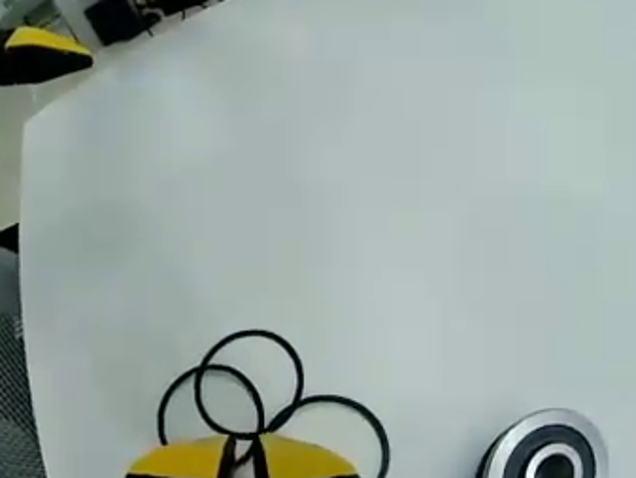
### If I'm looking through this camera, how far away is the spot at (195, 426)? Report lengths in centimeters. Answer in JSON.
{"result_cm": 13.2}

### Check whether the distance from the camera to the spot at (280, 210) exceeds 8.5cm. Answer in JSON.
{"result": true}

### Say whether the spot at (102, 346) sits closer to the lens than the spot at (336, 397) does. Answer in JSON.
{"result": false}

